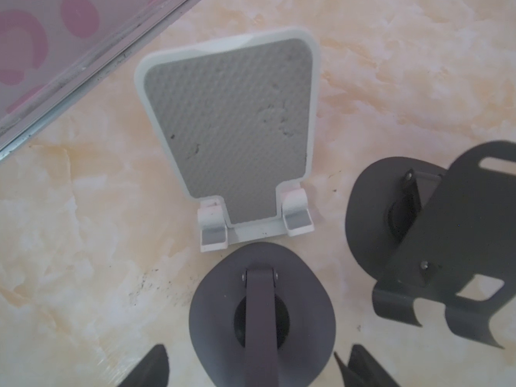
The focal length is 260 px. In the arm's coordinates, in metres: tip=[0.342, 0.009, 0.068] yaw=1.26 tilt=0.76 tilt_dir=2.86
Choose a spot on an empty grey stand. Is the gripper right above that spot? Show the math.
Empty grey stand: pixel (261, 321)
Where the gripper would land: (253, 356)
Gap right in the picture ~ 0.004 m
Gap up in the picture ~ 0.012 m
Picture right, in the arm's axes = (cos(yaw), sin(yaw)) = (cos(1.26), sin(1.26)) = (0.306, 0.952)
Picture up, in the arm's axes = (-sin(yaw), cos(yaw)) = (-0.952, 0.306)
Move = gap right * picture right + gap up * picture up = 0.004 * (0.306, 0.952) + 0.012 * (-0.952, 0.306) = (-0.010, 0.007) m
Goal = tip + move = (0.342, 0.009) + (-0.010, 0.007) = (0.332, 0.016) m
Length of the move = sqrt((-0.010)**2 + 0.007**2) = 0.012 m
Lined up (within 0.02 m)? 0.012 < 0.02, so yes
